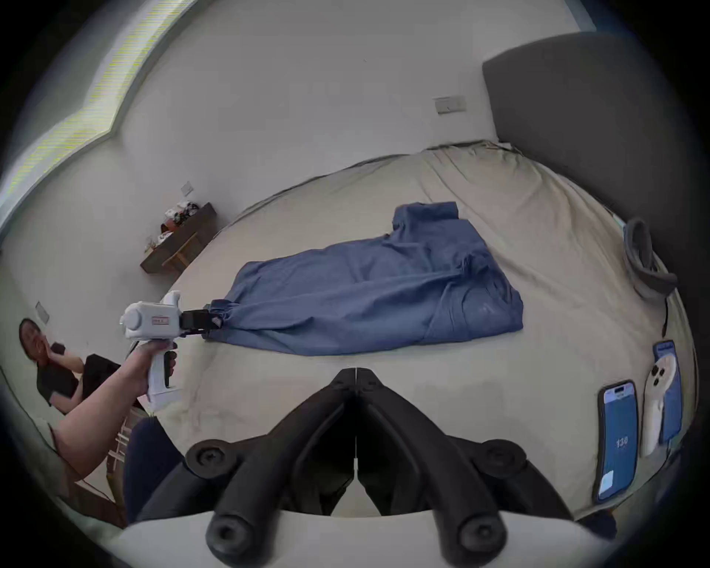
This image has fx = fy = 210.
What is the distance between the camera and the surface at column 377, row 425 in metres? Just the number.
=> 0.069
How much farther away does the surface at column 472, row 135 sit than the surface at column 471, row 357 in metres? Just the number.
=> 0.690
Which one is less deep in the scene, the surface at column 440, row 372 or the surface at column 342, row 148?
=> surface at column 440, row 372
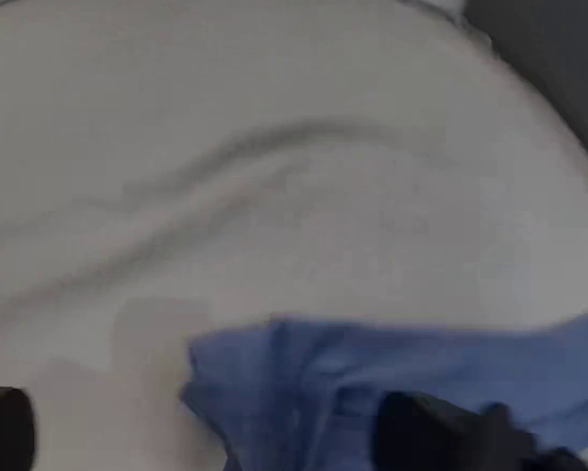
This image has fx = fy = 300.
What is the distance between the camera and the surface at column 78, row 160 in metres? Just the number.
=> 0.186
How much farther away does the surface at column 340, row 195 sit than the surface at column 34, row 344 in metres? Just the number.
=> 0.108
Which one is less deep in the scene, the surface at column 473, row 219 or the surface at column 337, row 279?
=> surface at column 337, row 279
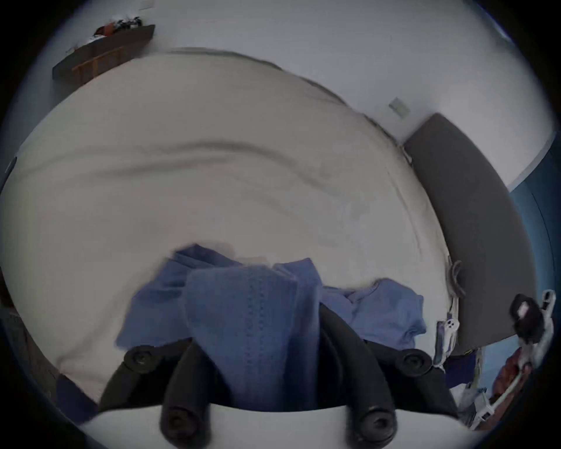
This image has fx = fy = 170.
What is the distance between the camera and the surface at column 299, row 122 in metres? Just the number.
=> 0.412
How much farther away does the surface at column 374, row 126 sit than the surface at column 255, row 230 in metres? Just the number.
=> 0.709
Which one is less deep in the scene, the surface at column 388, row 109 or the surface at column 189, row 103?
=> surface at column 189, row 103
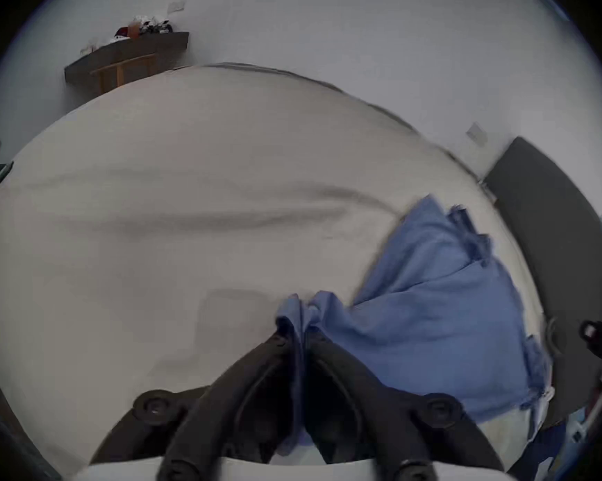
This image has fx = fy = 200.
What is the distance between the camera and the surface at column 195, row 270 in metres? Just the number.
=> 0.137
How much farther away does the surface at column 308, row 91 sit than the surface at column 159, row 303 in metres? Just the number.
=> 0.540
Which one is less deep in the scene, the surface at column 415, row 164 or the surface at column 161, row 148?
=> surface at column 161, row 148
